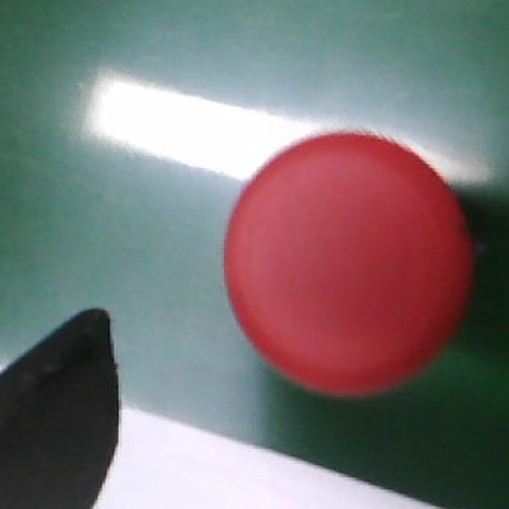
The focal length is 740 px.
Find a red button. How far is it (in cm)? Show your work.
Position in the image: (350, 246)
Endpoints: (259, 173), (437, 351)
Size in the image = sqrt((437 - 259)^2 + (351 - 173)^2) = 252 px
True size: about 3.9 cm
Depth = focal length * true size / size in the image = 740 * 3.9 / 252 = 11.5 cm
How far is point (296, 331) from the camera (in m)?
0.11
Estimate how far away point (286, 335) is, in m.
0.11
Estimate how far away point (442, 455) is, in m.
0.18
